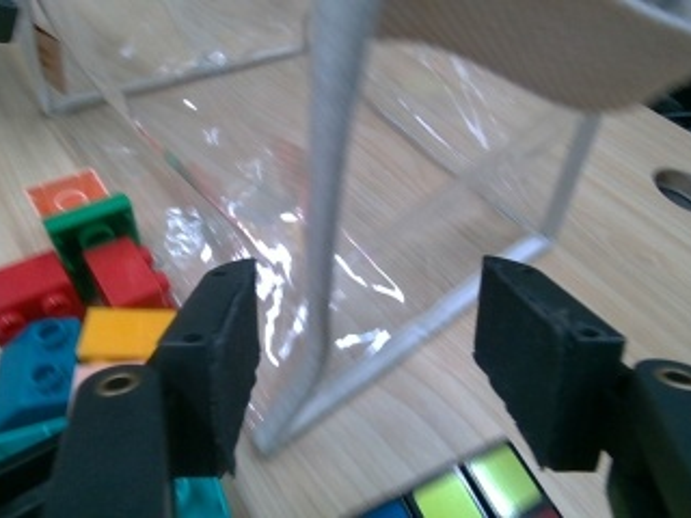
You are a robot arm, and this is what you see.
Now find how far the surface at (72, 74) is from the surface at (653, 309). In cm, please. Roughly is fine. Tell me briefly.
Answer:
The distance from the surface at (653, 309) to the surface at (72, 74) is 38 cm.
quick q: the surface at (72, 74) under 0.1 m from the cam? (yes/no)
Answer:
No.
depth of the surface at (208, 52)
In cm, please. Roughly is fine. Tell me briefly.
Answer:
The estimated depth of the surface at (208, 52) from the camera is 35 cm.
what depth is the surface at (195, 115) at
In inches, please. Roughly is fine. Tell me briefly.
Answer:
Along the camera's viewing axis, the surface at (195, 115) is 12 in out.
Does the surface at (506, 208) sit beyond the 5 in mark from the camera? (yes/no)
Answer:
Yes.
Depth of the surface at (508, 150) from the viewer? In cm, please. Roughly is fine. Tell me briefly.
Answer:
Measured from the camera, the surface at (508, 150) is 33 cm away.
